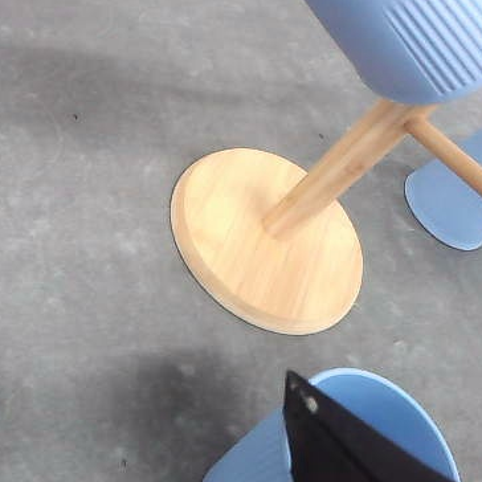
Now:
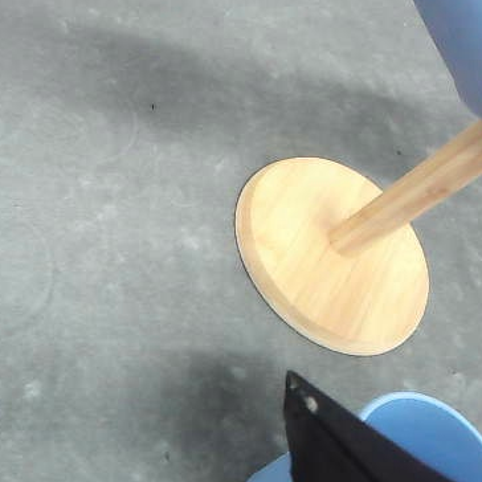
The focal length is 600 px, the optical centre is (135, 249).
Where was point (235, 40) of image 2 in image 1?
[151, 42]
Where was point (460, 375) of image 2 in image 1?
[401, 343]
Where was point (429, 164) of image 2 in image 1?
[343, 145]
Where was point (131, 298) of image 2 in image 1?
[73, 310]
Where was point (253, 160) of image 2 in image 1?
[181, 158]
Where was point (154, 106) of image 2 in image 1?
[77, 116]
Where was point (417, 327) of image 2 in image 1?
[355, 301]
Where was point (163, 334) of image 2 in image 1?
[108, 341]
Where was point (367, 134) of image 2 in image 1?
[289, 121]
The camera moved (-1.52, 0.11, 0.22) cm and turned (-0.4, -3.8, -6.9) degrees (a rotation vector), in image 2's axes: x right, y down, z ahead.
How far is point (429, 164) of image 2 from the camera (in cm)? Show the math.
In image 1: (343, 145)
Lens distortion: small
Without the rotation = (343, 145) rotated by (0.4, 3.8, 6.9) degrees = (401, 167)
Shift in x = 401 - 429 = -28 px
Pixels from centre = 401 - 135 = 266 px
Depth = (focal length * move right - pixels from centre * move ahead) / shift = (600 * (-1.52) - 266 * 0.22) / (-28) = (-912 - 58.52) / (-28) = -970.52 / (-28) = 34.7 cm
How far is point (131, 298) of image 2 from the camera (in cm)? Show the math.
In image 1: (73, 310)
Lens distortion: small
Without the rotation = (73, 310) rotated by (0.4, 3.8, 6.9) degrees = (106, 300)
Shift in x = 106 - 131 = -25 px
Pixels from centre = 106 - 135 = -29 px
Depth = (focal length * move right - pixels from centre * move ahead) / shift = (600 * (-1.52) - (-29) * 0.22) / (-25) = (-912 - (-6.38)) / (-25) = -905.62 / (-25) = 36.2 cm
